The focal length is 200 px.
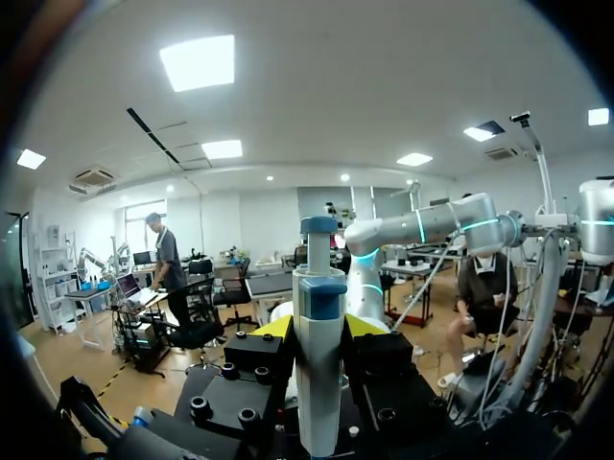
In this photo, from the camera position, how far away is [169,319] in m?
2.464

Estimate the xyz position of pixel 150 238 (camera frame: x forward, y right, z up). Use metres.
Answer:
(4.148, -4.501, 0.049)

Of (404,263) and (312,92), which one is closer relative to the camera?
(312,92)

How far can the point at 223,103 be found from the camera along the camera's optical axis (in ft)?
5.233

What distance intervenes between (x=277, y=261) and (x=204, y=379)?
3.275 metres

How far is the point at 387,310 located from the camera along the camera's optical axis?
2674 millimetres

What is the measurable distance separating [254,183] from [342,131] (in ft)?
8.710

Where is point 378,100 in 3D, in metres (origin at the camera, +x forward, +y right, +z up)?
(1.818, 0.692, 1.572)

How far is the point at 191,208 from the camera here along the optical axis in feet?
14.667

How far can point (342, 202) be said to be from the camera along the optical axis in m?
5.991

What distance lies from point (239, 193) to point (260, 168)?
164.3cm

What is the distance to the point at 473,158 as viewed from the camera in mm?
3345

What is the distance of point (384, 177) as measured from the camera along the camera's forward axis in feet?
16.604

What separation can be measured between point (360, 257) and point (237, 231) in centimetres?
476.1

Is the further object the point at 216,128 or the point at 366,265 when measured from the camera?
the point at 216,128

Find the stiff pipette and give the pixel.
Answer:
[318,383]

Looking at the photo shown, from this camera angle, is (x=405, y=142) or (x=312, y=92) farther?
(x=405, y=142)

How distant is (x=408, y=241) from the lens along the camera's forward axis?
0.568 m
